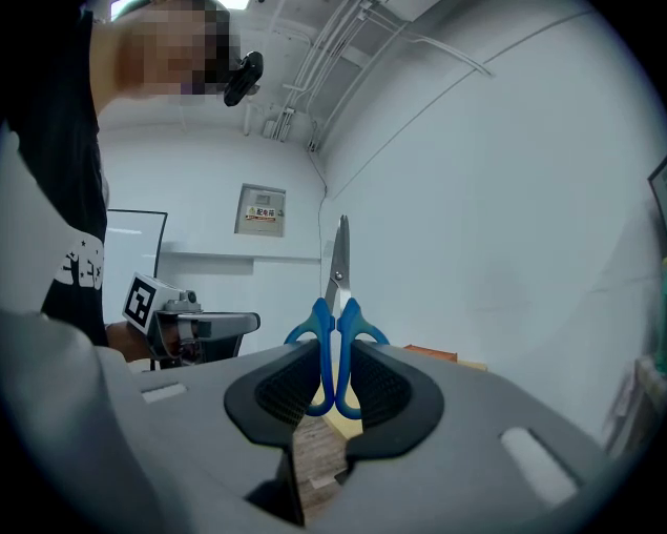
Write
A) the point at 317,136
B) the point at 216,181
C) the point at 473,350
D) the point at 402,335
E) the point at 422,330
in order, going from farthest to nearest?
the point at 317,136 > the point at 216,181 > the point at 402,335 > the point at 422,330 > the point at 473,350

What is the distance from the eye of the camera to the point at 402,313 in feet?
2.80

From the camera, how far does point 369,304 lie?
3.679ft

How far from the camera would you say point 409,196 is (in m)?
0.83

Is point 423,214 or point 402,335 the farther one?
point 402,335

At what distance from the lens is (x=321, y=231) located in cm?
169.1

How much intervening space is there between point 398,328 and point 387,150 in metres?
1.22

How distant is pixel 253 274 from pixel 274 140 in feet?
5.79

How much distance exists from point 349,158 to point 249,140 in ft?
4.29

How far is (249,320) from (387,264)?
0.92 meters

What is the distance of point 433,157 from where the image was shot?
26.01 inches

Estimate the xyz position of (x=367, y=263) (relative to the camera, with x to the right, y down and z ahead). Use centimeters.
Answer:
(25.1, -2.7, 116.3)

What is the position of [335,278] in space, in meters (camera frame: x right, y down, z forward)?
(0.002, 0.009, 0.124)

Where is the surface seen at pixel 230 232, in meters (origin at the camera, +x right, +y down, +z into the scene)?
(-0.939, -0.308, 1.278)

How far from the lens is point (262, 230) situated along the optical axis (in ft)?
4.73

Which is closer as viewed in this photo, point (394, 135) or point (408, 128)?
point (408, 128)

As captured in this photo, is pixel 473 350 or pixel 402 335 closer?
pixel 473 350

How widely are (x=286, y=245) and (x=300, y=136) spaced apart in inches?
60.40

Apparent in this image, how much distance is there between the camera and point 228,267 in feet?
4.24

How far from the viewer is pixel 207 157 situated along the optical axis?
1.25 meters

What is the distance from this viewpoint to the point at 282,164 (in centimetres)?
165.0

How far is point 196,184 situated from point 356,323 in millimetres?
1943

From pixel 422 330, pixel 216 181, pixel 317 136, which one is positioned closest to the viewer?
pixel 422 330
